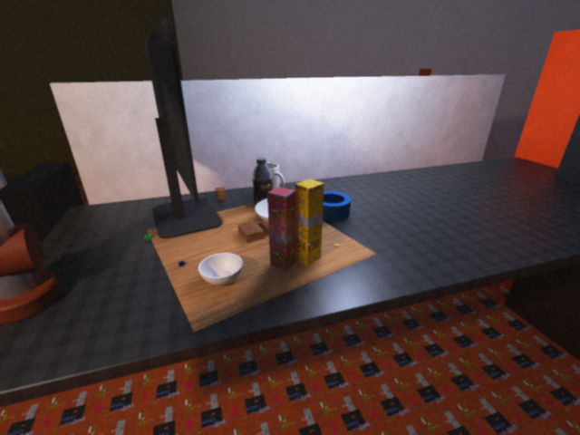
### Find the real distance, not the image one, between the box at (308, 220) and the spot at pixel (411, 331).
1026 mm

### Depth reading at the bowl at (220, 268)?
655 mm

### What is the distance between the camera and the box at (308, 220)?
624 mm

